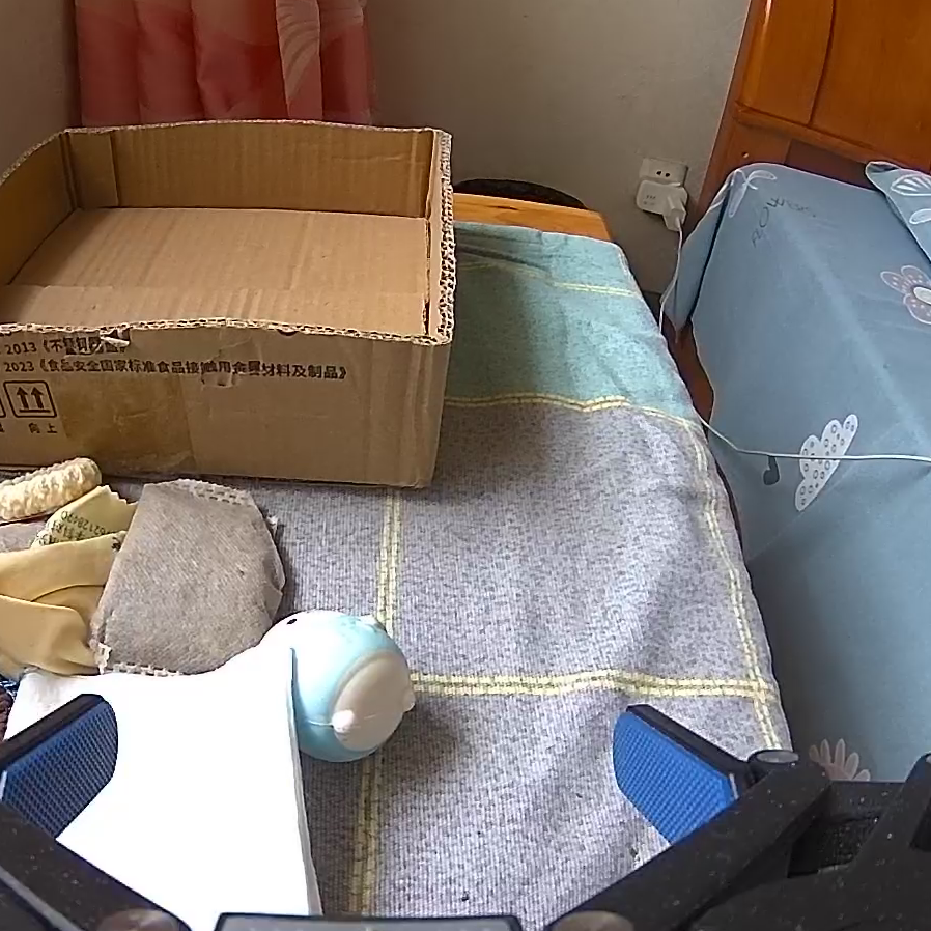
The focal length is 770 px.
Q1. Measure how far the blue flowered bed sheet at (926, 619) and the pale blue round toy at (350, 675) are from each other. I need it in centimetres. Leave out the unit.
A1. 55.9

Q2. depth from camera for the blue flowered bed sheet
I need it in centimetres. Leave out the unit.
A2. 52.1

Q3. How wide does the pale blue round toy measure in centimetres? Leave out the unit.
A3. 3.6

